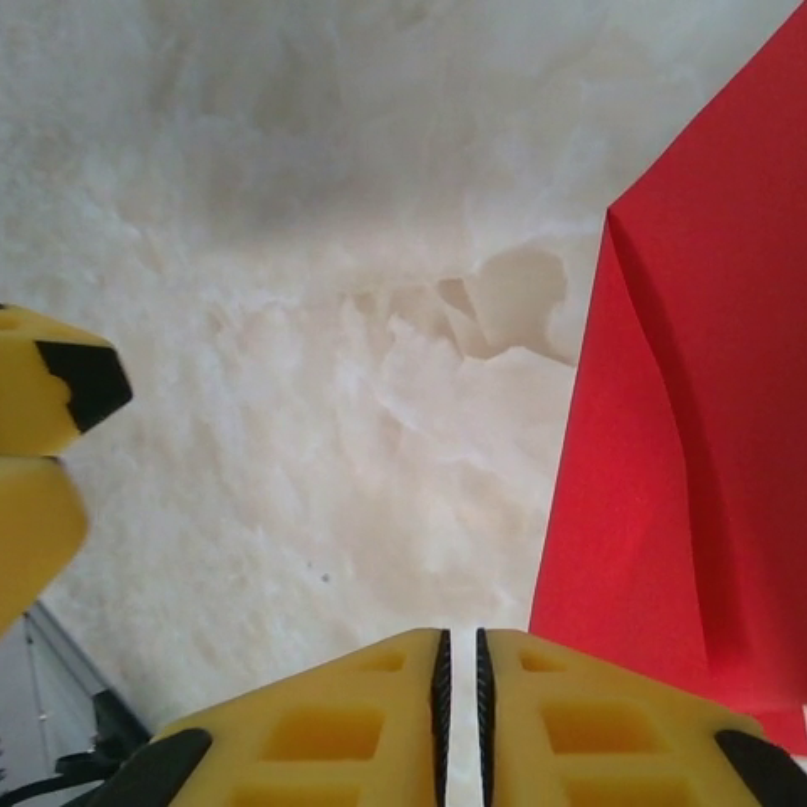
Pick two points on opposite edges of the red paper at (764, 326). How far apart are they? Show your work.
Actual size ~ 12.2 cm
Endpoints: (764, 49), (764, 712)
Apparent size = 712 - 49 = 663 px
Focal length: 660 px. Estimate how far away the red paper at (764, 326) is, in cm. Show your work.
Distance from the camera = focal length * actual size / apparent size = 660 * 12.2 / 663 = 12.1 cm
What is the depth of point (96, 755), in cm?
44.0
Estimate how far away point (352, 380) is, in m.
0.21
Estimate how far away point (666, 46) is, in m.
0.12
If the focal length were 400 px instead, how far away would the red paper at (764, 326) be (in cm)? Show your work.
Distance from the camera = focal length * actual size / apparent size = 400 * 12.2 / 663 = 7.4 cm
